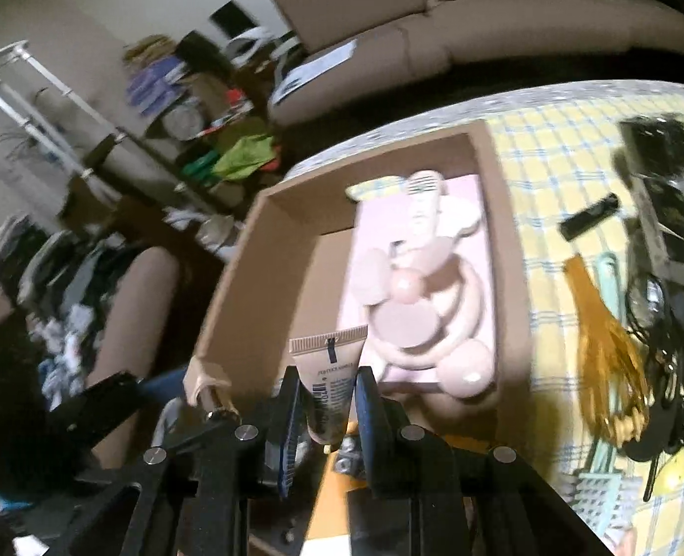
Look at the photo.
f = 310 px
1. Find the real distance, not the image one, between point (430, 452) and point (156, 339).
798 millimeters
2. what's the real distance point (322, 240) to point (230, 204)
1275 millimeters
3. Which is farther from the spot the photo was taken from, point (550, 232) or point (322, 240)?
point (322, 240)
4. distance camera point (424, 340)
152 millimeters
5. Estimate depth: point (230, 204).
1463 millimeters
